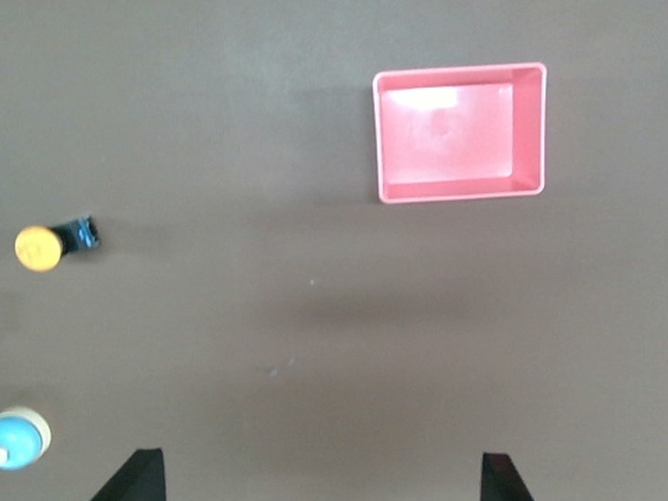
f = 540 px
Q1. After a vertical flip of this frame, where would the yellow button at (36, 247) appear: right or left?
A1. left

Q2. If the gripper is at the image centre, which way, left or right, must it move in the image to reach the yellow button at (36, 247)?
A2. left

